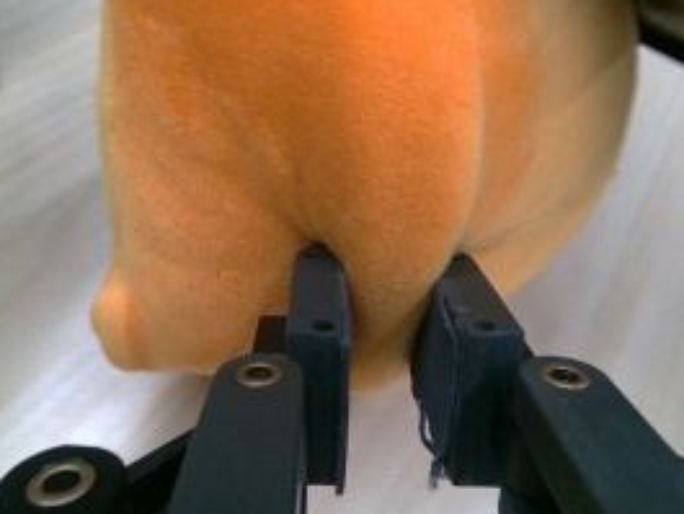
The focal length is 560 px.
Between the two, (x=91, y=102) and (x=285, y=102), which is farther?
(x=91, y=102)

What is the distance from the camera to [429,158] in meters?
0.08

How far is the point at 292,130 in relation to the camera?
7.8 centimetres

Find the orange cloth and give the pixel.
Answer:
(365, 117)

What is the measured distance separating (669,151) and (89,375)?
27.2 centimetres

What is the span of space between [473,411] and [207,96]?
0.06 meters

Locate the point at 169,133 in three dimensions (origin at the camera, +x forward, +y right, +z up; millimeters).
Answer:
(82, -25, 18)

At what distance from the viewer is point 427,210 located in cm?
7.9

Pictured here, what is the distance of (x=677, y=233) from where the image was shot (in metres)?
0.24

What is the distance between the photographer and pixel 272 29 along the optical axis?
0.234 ft

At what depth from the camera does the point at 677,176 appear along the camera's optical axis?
0.858 feet

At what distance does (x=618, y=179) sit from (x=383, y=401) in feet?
0.53

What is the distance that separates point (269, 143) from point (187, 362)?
1.99 inches

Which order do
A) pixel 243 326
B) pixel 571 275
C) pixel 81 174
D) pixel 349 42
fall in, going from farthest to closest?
pixel 571 275, pixel 81 174, pixel 243 326, pixel 349 42

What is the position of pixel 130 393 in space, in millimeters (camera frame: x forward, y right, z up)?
(149, -57, -37)

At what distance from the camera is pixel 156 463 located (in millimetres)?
61

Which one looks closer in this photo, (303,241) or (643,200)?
(303,241)

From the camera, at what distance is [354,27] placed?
70mm
